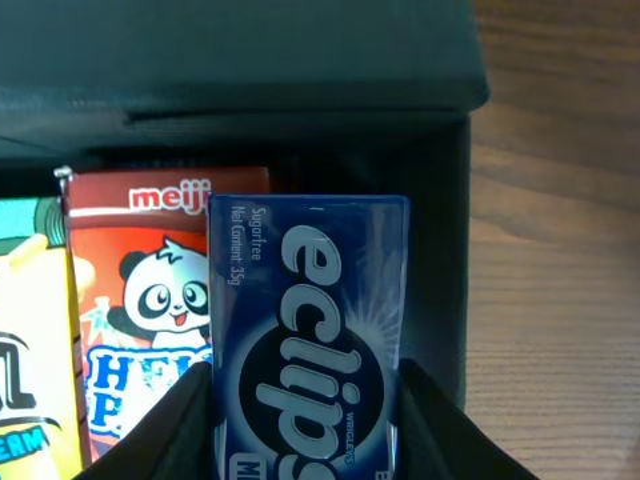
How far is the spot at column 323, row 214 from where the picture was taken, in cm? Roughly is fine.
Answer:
About 8 cm.
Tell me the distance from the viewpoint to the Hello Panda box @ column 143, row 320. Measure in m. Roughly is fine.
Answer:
Roughly 0.12 m.
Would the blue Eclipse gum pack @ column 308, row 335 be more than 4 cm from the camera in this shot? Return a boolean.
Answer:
True
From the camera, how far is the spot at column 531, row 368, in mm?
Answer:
Estimated at 196 mm.
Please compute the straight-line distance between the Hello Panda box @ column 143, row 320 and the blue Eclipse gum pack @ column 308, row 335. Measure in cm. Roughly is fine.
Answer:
Best guess: 7 cm.
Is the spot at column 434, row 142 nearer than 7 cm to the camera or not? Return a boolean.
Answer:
False
